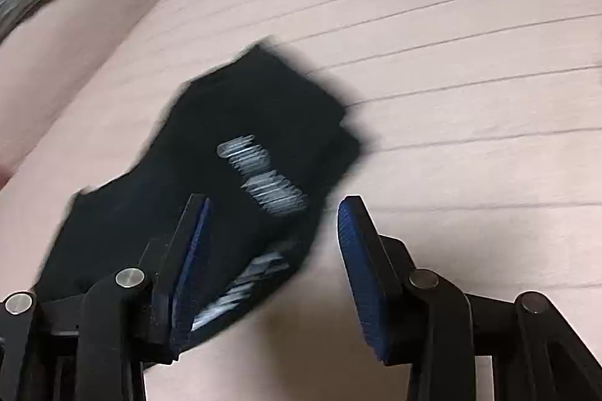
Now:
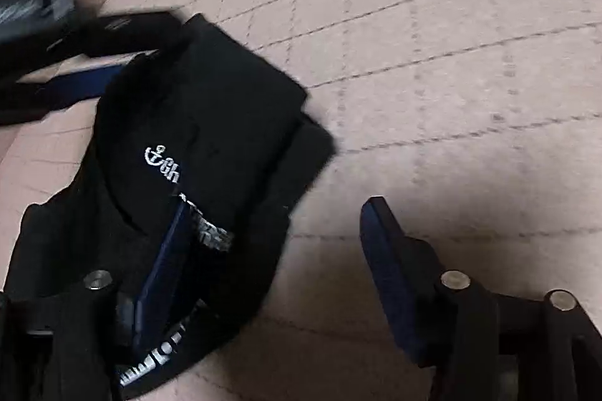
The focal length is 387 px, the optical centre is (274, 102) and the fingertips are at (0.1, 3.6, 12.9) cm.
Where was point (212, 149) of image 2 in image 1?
[268, 153]
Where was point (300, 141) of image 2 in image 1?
[333, 148]
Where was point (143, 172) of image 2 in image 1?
[210, 164]
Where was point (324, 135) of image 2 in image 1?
[351, 144]
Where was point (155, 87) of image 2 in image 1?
[224, 93]
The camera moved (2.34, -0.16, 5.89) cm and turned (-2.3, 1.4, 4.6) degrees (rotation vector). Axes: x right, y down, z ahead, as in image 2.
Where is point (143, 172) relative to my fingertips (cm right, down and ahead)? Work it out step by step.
In image 1: (210, 164)
Lens distortion: too large to triangulate
Estimated depth ≈ 17.3 cm
Right of the camera ≈ -6.2 cm
Down from the camera ≈ 3.3 cm
From the fingertips = (right, down, depth) - fingertips = (-6.2, 3.3, 17.3) - (0.1, 3.6, 12.9) = (-6.3, -0.3, 4.4) cm
Between the fingers? no
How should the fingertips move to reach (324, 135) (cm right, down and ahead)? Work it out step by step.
In image 1: (351, 144)
Lens distortion: too large to triangulate
Estimated depth ≈ 16.7 cm
Right of the camera = (x - centre x) · depth / focal length = (324 - 274) · 16.7 / 387 = 2.2 cm
Down from the camera = (y - centre y) · depth / focal length = (135 - 102) · 16.7 / 387 = 1.4 cm
From the fingertips = (right, down, depth) - fingertips = (2.2, 1.4, 16.7) - (0.1, 3.6, 12.9) = (2.1, -2.2, 3.8) cm
Between the fingers? no
